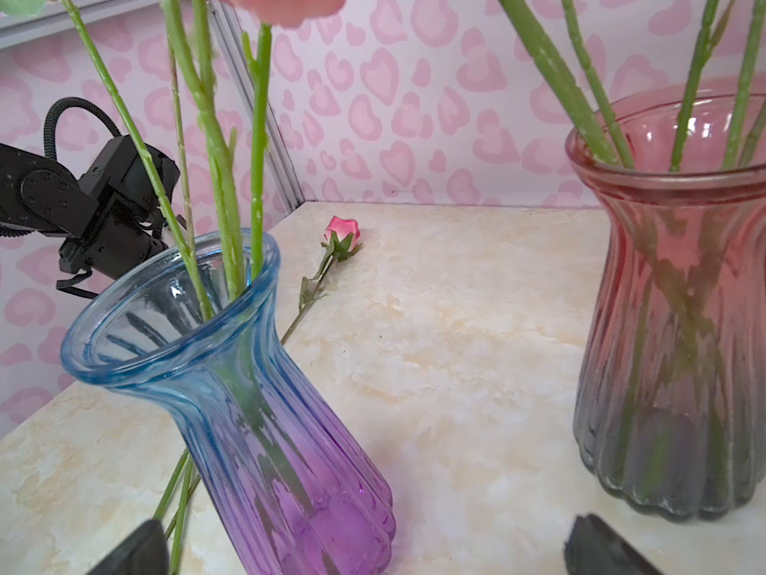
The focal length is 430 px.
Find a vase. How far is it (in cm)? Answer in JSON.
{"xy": [300, 493], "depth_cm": 22.7}
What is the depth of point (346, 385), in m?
0.437
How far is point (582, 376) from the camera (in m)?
0.273
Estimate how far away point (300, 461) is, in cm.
22.3
